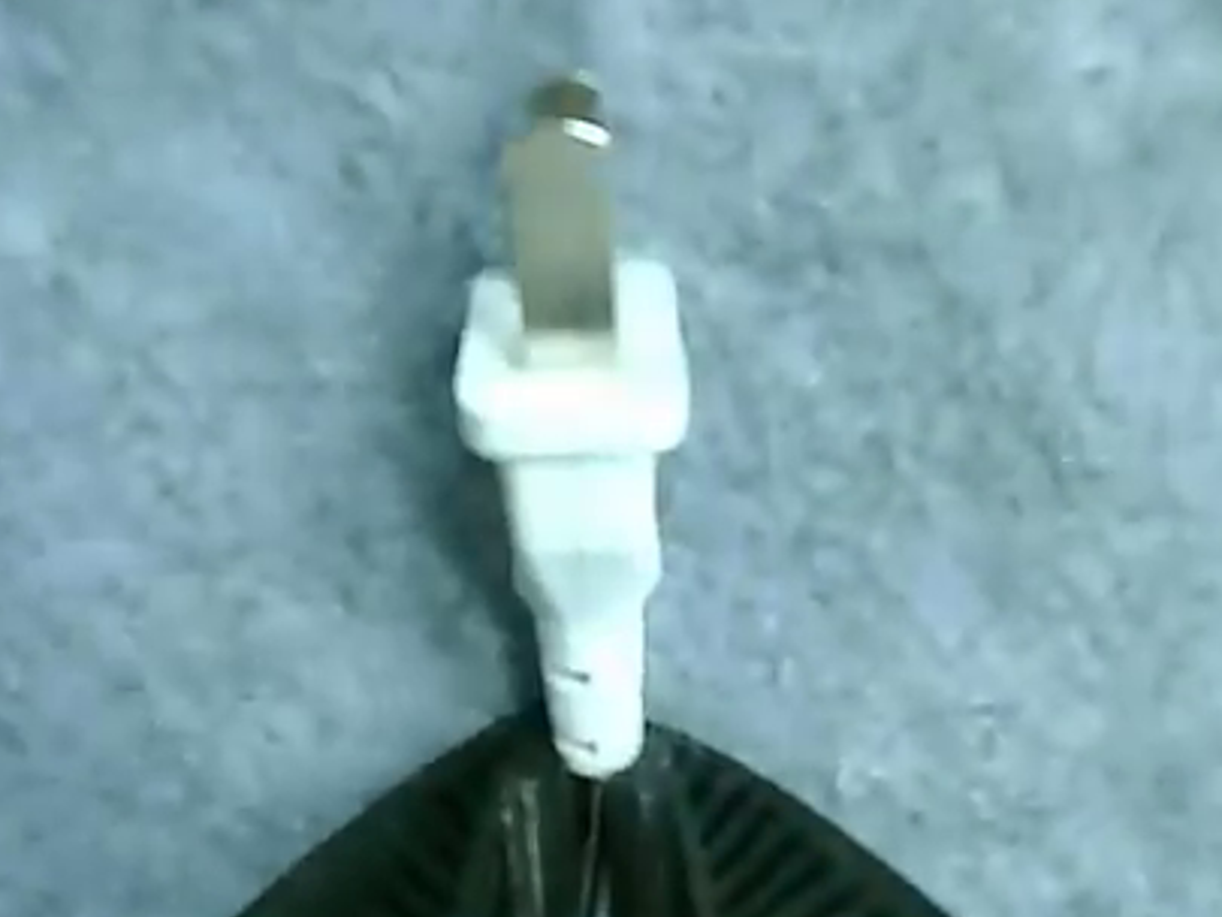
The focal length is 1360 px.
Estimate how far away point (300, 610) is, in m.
0.108
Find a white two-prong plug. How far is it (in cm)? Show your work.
Pixel: (571, 375)
Opposite edges: (463, 429), (686, 429)
Apparent size = 686 − 463 = 223 px
True size ≈ 1.4 cm
Distance from the camera = focal length × true size / apparent size = 1360 × 1.4 / 223 = 8.5 cm
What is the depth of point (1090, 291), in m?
0.103
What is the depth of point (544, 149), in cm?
7.8
